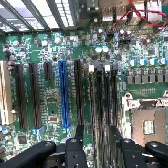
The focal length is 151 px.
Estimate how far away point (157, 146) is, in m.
0.100
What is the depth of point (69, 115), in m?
0.212
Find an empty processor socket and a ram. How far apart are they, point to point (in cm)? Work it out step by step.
Empty processor socket: at (150, 122), depth ≈ 21.2 cm
Ram: at (93, 111), depth ≈ 21.1 cm
Offset in the image plane ≈ 8.2 cm
Depth offset = 21.2 - 21.1 = 0.1 cm
Total distance = sqrt(offset in the image plane^2 + depth offset^2) = sqrt(8.2^2 + 0.1^2) = 8.2 cm
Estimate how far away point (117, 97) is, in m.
0.211
